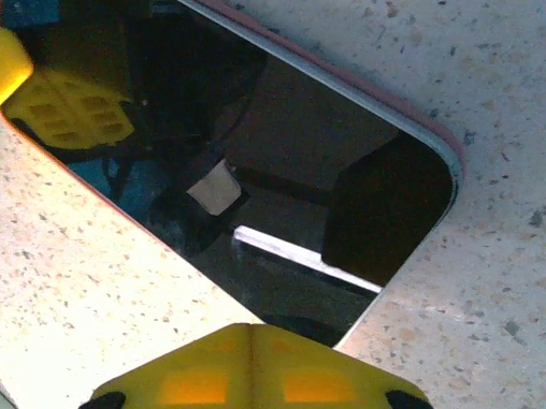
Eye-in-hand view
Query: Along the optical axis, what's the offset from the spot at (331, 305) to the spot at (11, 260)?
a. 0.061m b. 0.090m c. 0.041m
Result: a.
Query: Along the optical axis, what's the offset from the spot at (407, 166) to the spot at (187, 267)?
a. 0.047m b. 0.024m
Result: a.
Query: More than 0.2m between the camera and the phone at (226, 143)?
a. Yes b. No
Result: b.
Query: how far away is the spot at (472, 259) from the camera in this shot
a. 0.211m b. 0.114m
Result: b.
